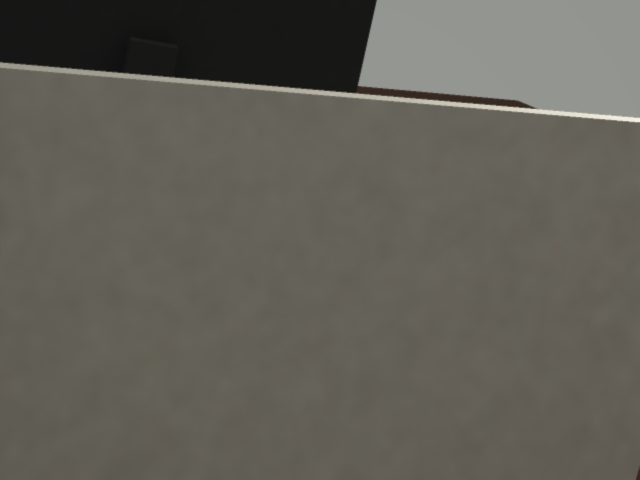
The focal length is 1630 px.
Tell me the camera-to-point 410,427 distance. 178 centimetres
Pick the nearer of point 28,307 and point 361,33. point 28,307
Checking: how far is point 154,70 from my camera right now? 187 centimetres
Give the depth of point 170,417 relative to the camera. 159 centimetres
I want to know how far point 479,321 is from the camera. 178 centimetres
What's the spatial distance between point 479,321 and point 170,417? 38 centimetres
